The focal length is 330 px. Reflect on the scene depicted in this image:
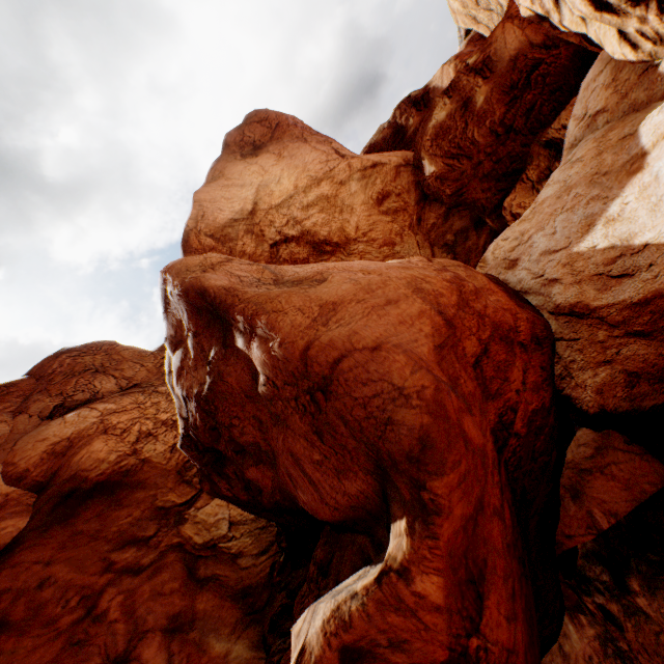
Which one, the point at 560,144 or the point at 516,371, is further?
the point at 560,144

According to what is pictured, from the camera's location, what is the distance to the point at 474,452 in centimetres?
465

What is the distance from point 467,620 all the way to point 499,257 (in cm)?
946

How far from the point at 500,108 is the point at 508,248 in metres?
11.3

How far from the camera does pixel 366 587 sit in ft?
13.3

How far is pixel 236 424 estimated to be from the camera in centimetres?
656

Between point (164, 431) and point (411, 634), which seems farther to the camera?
point (164, 431)

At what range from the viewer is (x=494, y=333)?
6633mm

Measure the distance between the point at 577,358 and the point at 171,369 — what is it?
1048 cm

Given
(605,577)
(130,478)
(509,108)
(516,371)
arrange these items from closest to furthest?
(516,371)
(605,577)
(130,478)
(509,108)

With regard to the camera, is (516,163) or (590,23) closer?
(590,23)

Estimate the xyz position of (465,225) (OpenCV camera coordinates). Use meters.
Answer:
(7.96, -6.35, 19.81)

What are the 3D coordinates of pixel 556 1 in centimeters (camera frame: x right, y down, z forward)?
(587, -863, 867)

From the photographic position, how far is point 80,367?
71.9ft

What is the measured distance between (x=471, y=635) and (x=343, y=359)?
12.6ft

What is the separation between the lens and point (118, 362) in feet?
77.0

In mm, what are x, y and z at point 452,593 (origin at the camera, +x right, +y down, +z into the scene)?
(1486, 3221, 4082)

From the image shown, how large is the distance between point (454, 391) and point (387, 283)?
226cm

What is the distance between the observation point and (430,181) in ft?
64.8

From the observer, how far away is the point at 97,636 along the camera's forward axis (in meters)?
9.18

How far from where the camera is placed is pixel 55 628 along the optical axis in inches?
361

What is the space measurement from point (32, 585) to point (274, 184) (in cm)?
1994

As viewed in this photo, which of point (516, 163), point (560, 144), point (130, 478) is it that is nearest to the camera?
point (130, 478)
